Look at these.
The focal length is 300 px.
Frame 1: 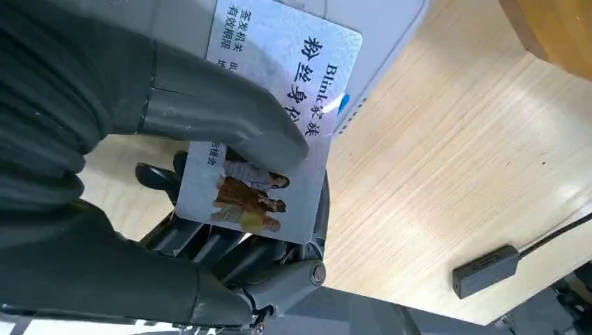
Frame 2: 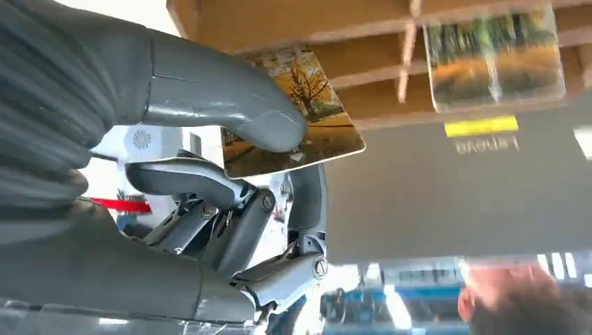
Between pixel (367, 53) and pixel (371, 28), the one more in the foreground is pixel (371, 28).
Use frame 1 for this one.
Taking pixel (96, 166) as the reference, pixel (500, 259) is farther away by 0.166 meters.
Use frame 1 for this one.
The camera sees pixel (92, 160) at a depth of 0.164 meters.
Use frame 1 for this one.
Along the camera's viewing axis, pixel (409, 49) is 0.165 meters out.
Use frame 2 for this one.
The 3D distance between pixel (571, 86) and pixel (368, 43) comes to 0.118 meters.
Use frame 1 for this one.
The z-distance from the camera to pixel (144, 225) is 0.201 meters.
